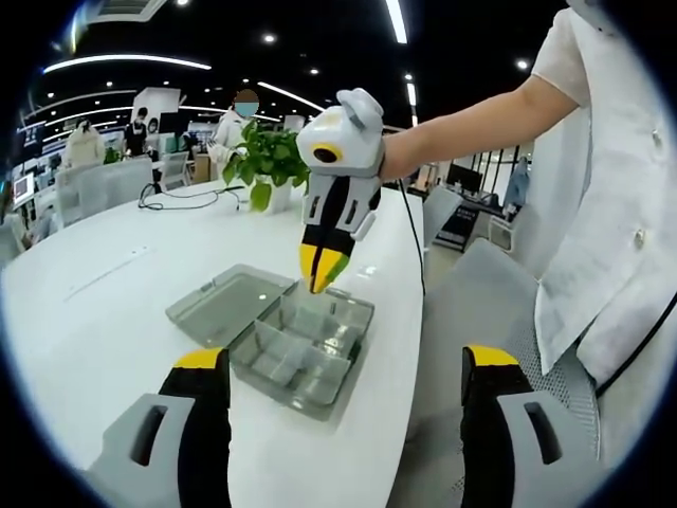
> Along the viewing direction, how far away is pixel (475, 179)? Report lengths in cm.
280.4 centimetres
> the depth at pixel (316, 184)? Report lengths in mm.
237 millimetres
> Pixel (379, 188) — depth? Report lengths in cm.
21.8 centimetres
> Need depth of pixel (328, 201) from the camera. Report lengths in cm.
23.2 centimetres
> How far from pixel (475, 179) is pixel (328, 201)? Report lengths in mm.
3422 millimetres
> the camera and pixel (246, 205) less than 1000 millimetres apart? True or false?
true
